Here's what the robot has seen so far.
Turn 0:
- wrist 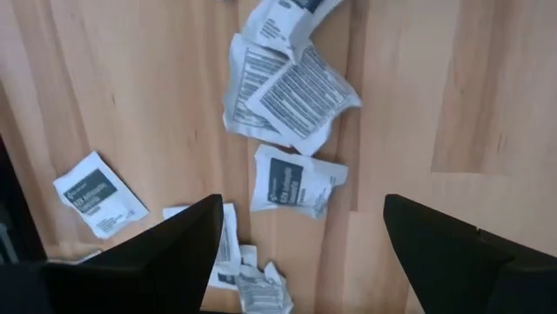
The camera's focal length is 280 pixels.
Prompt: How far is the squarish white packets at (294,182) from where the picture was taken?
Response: ~17.8 cm

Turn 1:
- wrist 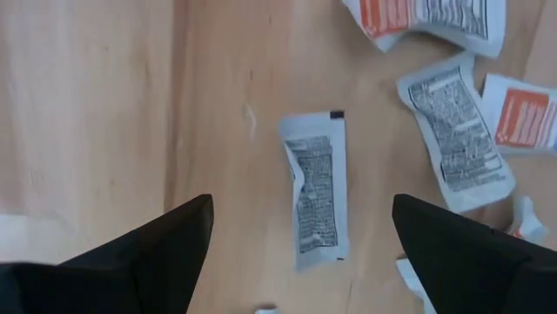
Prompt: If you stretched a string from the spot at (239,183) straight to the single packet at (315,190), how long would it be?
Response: ~3.2 cm

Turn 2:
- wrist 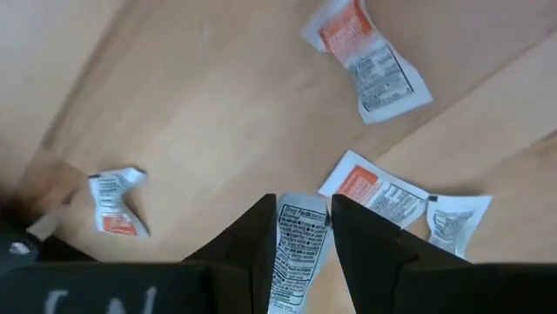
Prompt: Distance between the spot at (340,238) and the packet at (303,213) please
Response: ~1.8 cm

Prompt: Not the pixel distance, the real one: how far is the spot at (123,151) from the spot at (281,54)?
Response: ~11.0 cm

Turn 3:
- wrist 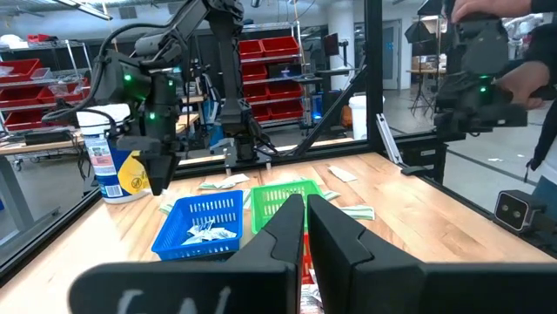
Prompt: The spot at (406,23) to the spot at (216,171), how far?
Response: ~388.1 cm

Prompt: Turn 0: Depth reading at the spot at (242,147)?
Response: ~18.3 cm

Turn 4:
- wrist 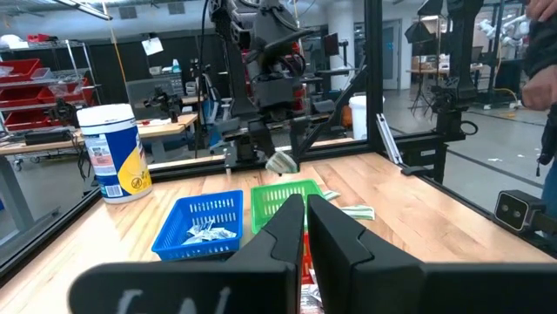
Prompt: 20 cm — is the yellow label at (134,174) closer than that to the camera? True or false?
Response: false

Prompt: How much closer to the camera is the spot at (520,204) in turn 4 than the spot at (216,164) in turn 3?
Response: 41.1 cm

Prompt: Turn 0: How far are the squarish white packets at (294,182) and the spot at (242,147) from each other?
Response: ~4.0 cm

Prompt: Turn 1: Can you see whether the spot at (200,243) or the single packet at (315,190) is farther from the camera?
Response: the single packet at (315,190)

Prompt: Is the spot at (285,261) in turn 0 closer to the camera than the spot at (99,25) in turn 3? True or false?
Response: true

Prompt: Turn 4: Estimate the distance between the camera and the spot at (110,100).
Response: ~330.0 cm

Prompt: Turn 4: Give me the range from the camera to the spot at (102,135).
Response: ~54.8 cm

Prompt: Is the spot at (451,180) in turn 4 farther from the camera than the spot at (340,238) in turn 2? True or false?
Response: true

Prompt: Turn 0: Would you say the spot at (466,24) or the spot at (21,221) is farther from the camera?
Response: the spot at (21,221)

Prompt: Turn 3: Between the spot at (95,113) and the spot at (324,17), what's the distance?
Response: ~362.6 cm

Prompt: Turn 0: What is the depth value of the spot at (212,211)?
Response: ~9.3 cm

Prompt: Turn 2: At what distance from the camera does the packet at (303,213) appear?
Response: ~10.8 cm

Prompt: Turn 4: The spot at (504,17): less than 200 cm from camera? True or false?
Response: false

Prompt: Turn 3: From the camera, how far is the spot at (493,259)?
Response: ~35.0 cm

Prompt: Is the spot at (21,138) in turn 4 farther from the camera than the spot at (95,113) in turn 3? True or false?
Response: true

